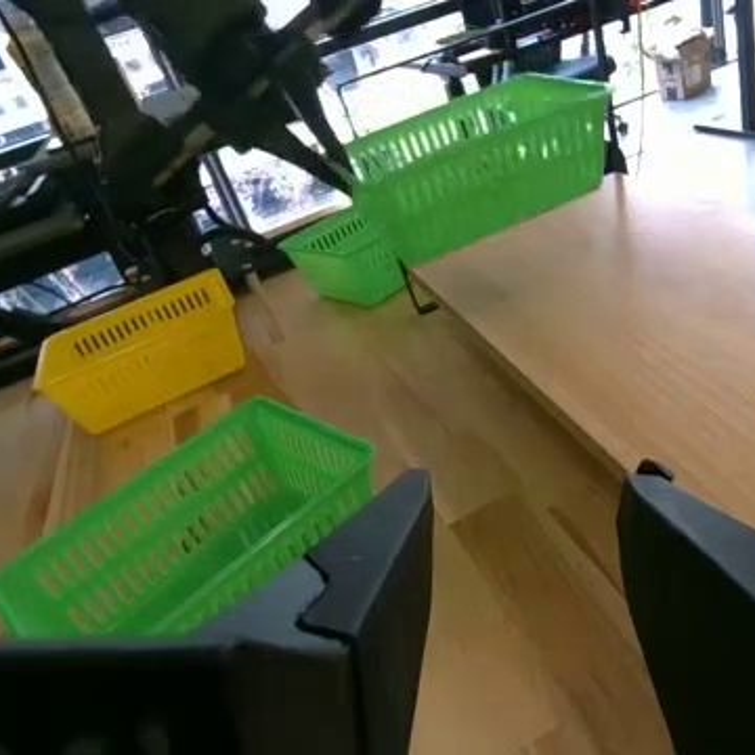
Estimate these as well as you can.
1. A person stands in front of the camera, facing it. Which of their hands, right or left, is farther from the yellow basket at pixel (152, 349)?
left
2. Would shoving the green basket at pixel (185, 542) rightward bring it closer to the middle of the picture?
yes
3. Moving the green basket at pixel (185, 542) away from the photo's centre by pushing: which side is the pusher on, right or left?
right
